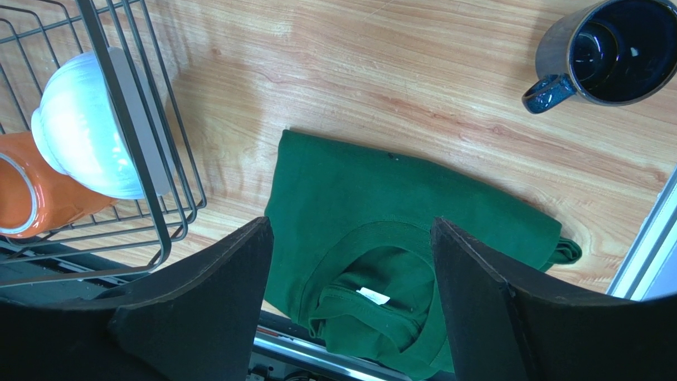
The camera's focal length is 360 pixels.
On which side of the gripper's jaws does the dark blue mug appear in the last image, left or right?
Right.
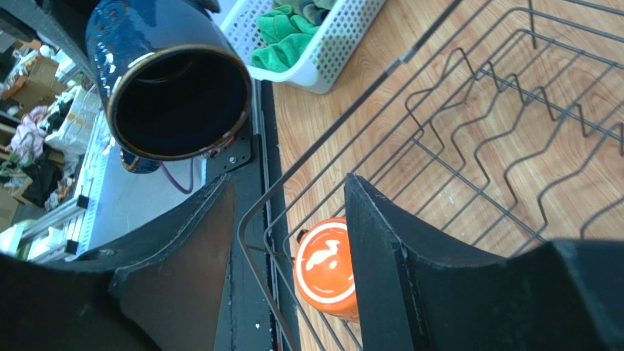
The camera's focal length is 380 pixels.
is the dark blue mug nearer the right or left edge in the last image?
Left.
